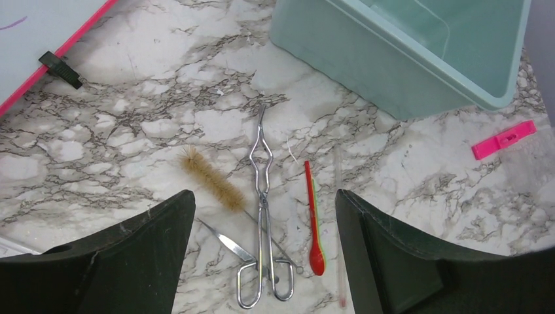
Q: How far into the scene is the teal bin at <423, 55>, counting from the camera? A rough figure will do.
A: about 273 mm
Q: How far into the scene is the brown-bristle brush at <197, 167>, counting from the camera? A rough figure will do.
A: about 328 mm
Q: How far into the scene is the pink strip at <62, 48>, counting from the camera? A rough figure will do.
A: about 272 mm
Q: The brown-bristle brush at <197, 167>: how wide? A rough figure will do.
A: about 24 mm
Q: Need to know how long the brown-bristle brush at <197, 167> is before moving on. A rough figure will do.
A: about 96 mm
